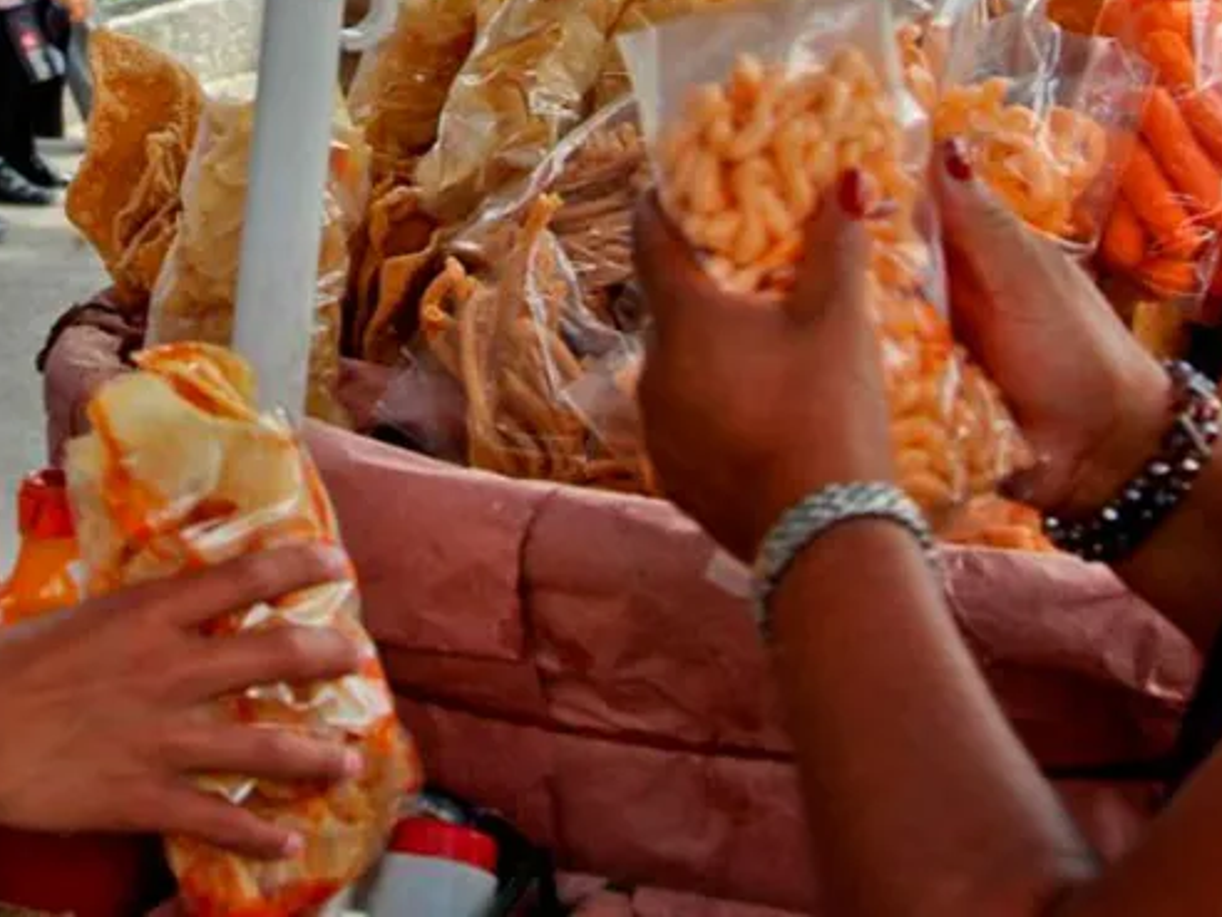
* **the black and white beaded bracelet near x=1151, y=478 vs the bag of pork rinds near x=781, y=170 bigger:** the bag of pork rinds
* **the bag of pork rinds near x=781, y=170 width across:** 0.10 m
* **estimated width of the silver bracelet near x=820, y=520:** 0.06 m
* **the black and white beaded bracelet near x=1151, y=478 observed depth:** 1.44 m
